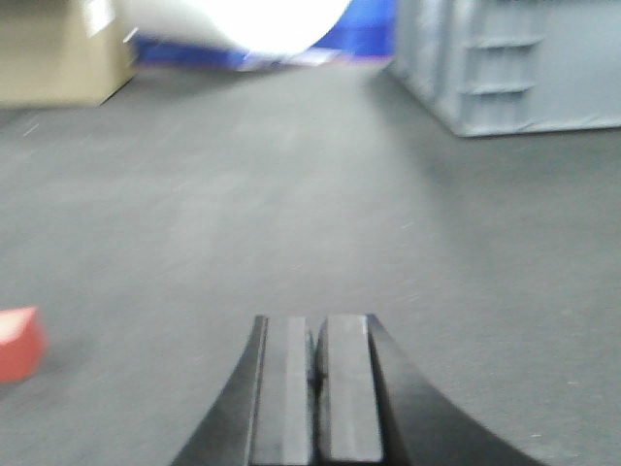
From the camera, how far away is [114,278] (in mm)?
459

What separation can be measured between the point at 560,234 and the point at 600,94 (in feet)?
1.139

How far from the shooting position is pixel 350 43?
1441 millimetres

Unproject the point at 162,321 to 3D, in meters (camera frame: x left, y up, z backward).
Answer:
(0.122, -0.087, -0.399)

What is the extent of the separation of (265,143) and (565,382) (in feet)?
1.844

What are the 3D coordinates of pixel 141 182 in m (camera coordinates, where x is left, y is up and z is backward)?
(0.231, 0.048, -0.660)

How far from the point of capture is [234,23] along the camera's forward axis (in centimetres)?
102.3

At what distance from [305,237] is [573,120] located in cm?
48.9

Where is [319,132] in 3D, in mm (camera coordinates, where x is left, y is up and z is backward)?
(-17, 141, -803)

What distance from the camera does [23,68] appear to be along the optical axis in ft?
3.100

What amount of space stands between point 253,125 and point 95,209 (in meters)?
0.344

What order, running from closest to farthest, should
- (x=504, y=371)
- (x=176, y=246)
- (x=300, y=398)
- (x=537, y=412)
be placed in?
(x=300, y=398)
(x=537, y=412)
(x=504, y=371)
(x=176, y=246)

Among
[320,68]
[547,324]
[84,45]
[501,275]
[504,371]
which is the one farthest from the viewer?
[320,68]

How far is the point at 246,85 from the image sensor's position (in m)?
1.115

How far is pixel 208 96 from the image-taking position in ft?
3.455

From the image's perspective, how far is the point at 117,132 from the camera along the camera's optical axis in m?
0.861

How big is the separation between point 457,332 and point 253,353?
0.311 meters

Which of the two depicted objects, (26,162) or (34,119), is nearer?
(26,162)

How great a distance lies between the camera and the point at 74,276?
0.466 metres

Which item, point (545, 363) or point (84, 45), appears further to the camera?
point (84, 45)

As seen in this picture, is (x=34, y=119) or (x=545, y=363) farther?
(x=34, y=119)

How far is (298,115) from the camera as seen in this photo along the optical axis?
35.35 inches

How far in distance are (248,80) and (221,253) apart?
78.4 cm
